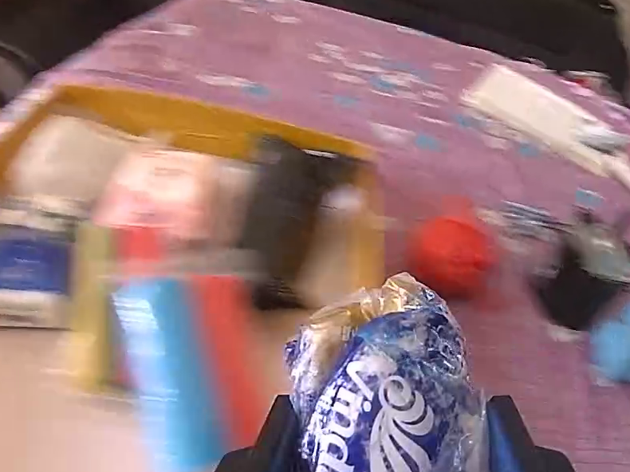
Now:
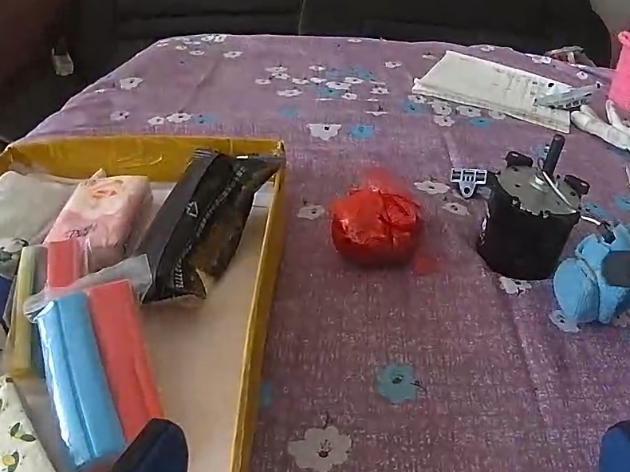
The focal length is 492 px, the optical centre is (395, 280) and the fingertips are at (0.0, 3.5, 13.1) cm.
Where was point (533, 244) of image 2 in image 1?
[587, 301]
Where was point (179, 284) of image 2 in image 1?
[279, 291]
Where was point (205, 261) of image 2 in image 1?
[288, 265]
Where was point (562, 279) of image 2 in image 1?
[605, 338]
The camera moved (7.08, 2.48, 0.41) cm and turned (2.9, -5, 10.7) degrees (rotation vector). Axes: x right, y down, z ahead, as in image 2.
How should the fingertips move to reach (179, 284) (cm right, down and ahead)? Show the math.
Match in image 1: (279, 291)
Lens distortion: too large to triangulate
Depth ≈ 23.2 cm
Right of the camera ≈ -10.9 cm
Down from the camera ≈ 0.2 cm
Offset = (right, down, depth) - fingertips = (-10.9, 0.2, 23.2) - (0.0, 3.5, 13.1) = (-10.9, -3.3, 10.1) cm
Would closing now pinch that exact spot? no
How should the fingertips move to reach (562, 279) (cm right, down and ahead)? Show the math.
Match in image 1: (605, 338)
Lens distortion: too large to triangulate
Depth ≈ 28.3 cm
Right of the camera ≈ 10.0 cm
Down from the camera ≈ 0.0 cm
Offset = (right, down, depth) - fingertips = (10.0, 0.0, 28.3) - (0.0, 3.5, 13.1) = (10.0, -3.5, 15.2) cm
Would closing now pinch that exact spot? no
